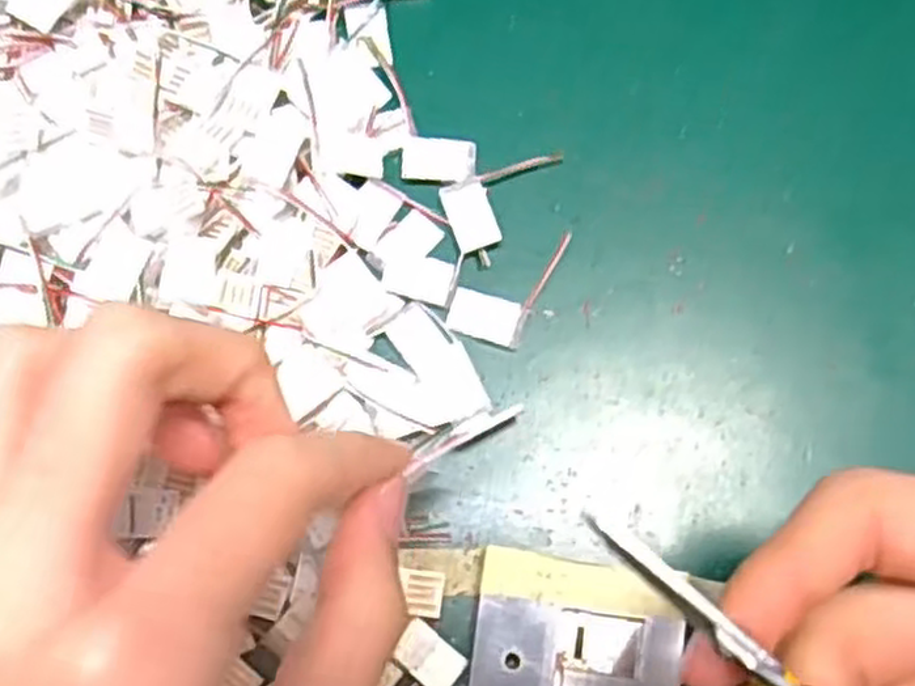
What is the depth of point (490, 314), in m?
0.243
